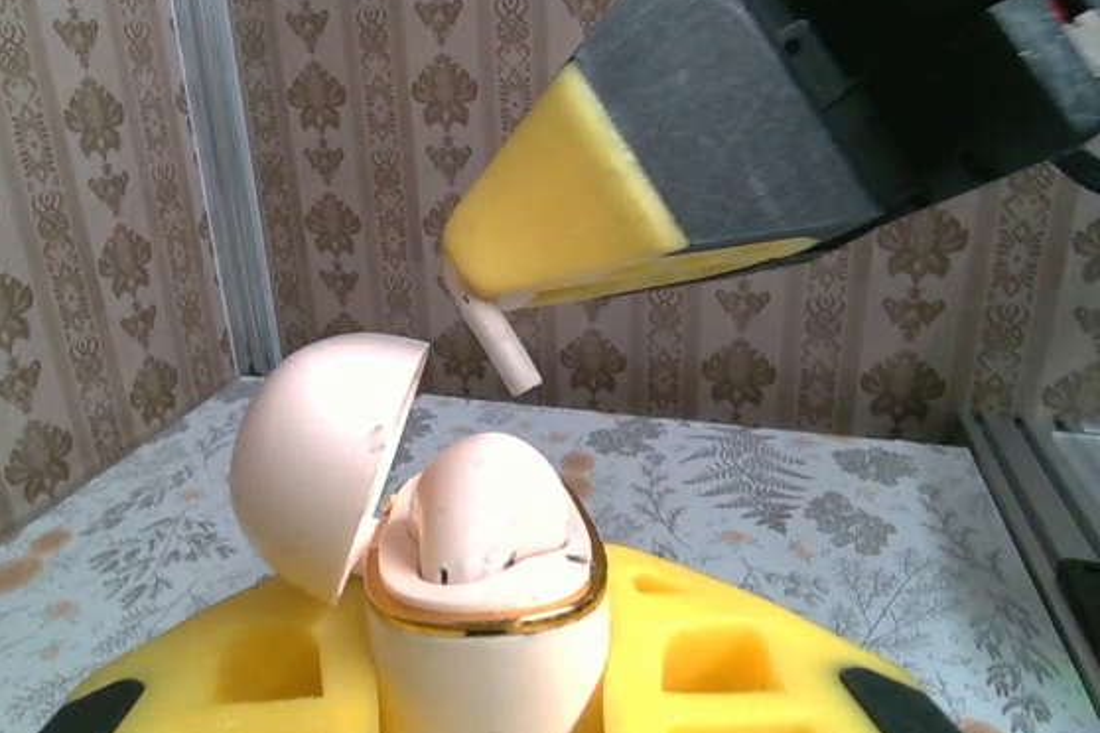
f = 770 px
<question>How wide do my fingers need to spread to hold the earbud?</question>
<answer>14 mm or so.</answer>
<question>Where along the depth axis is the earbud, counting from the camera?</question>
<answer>The earbud sits about 65 mm away.</answer>
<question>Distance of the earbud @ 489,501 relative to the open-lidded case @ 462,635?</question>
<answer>Somewhere around 12 mm.</answer>
